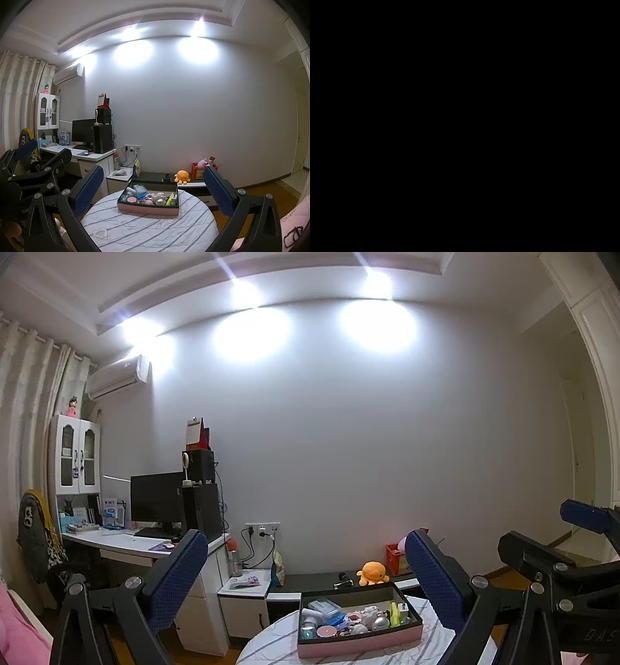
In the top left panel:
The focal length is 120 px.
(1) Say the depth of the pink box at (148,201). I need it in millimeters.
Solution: 491 mm
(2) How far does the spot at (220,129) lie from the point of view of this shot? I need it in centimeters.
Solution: 145.7 cm
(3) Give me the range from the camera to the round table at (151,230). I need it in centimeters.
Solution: 33.8 cm
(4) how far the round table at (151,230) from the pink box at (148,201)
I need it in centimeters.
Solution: 16.3 cm
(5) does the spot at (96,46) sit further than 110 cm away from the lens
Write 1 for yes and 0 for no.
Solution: 1
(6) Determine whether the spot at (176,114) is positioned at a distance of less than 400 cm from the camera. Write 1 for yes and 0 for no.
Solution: 1
